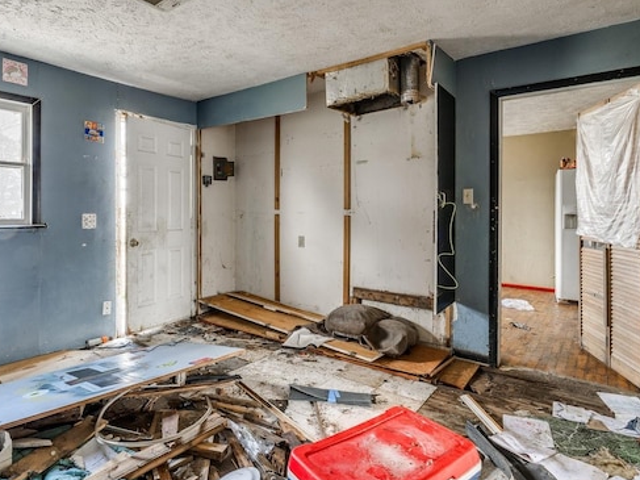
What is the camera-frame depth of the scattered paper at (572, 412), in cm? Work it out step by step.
Edges: (551, 408), (591, 418)
Actual span across the line of sight ≈ 26.8 cm
Span in pixels = √((591 - 551)² + (418 - 408)²) = 41 px
Focal length ≈ 380 px
Depth = focal length · actual span / span in pixels = 380 · 26.8 / 41 = 248.4 cm
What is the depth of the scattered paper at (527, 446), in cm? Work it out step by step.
Edges: (490, 435), (549, 457)
Actual span across the line of sight ≈ 34.3 cm
Span in pixels = √((549 - 490)² + (457 - 435)²) = 63 px
Depth = focal length · actual span / span in pixels = 380 · 34.3 / 63 = 206.9 cm
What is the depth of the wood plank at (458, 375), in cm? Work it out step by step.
Edges: (436, 380), (480, 365)
Actual span across the line of sight ≈ 37.7 cm
Span in pixels = √((480 - 436)² + (380 - 365)²) = 46 px
Depth = focal length · actual span / span in pixels = 380 · 37.7 / 46 = 311.4 cm
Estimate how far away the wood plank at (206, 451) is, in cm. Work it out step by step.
Edges: (190, 448), (228, 454)
Actual span across the line of sight ≈ 20.1 cm
Span in pixels = √((228 - 190)² + (454 - 448)²) = 38 px
Depth = focal length · actual span / span in pixels = 380 · 20.1 / 38 = 201.0 cm
